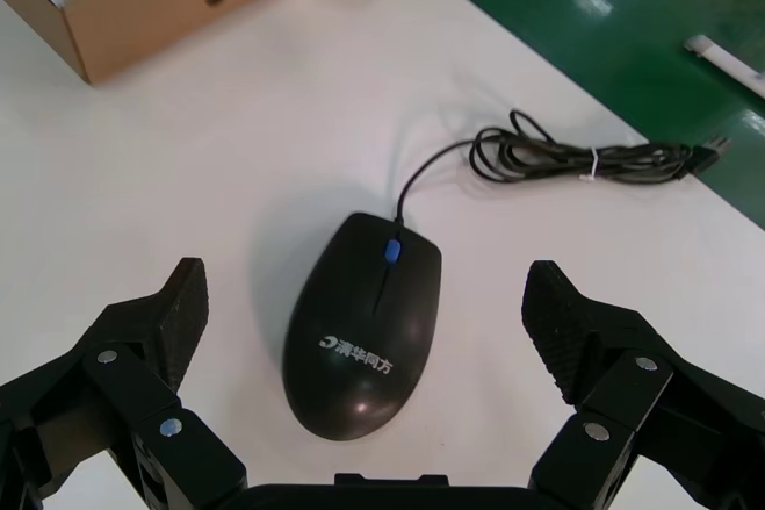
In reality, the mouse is 5.8 centimeters wide.
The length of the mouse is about 9.8 centimeters.
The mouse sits 20.1 centimeters from the camera.
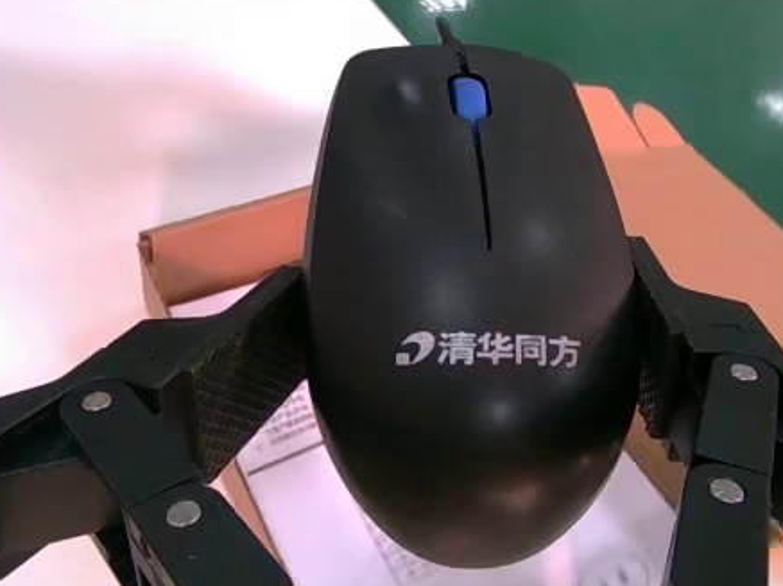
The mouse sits 12.7 centimeters from the camera.
